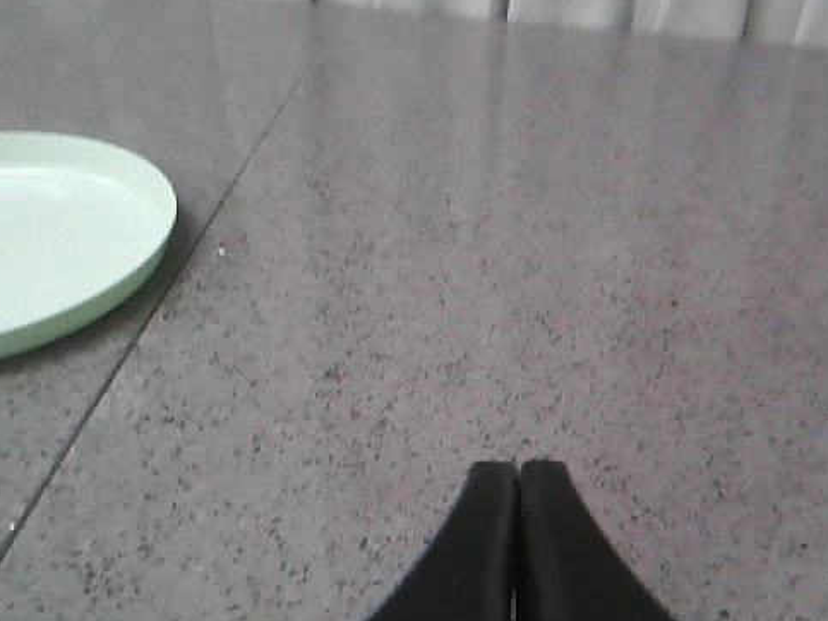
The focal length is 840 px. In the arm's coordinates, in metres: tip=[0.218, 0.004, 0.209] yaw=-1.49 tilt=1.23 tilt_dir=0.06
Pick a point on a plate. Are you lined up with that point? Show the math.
Plate: at (72, 213)
Going straight down, the gripper lands: below the image
Offset right in the image: about -0.211 m
Offset up in the image: about 0.290 m
Image right, in the arm's axes = (cos(yaw), sin(yaw)) = (cos(-1.49), sin(-1.49)) = (0.081, -0.997)
Image up, in the arm's axes = (-sin(yaw), cos(yaw)) = (0.997, 0.081)
Move = offset right * image right + offset up * image up = -0.211 * (0.081, -0.997) + 0.290 * (0.997, 0.081) = (0.272, 0.234) m
New position = tip + move = (0.218, 0.004) + (0.272, 0.234) = (0.490, 0.238) m
Length of the move = sqrt(0.272^2 + 0.234^2) = 0.359 m
Lined up (within 0.02 m)? 0.359 >= 0.02, so no
